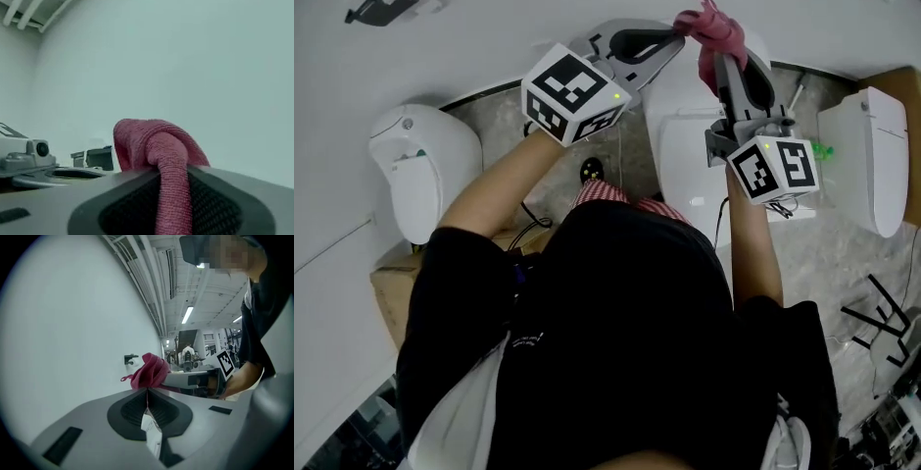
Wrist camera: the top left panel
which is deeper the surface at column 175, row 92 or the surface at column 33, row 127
surface at column 33, row 127

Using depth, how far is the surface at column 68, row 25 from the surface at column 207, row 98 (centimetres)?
139.7

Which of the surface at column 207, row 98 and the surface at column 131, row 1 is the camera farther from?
surface at column 131, row 1

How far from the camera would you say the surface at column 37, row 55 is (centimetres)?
159.7

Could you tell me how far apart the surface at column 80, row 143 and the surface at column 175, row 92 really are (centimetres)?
59.9

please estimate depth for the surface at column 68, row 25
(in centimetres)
123.8

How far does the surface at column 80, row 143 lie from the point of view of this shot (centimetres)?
86.3

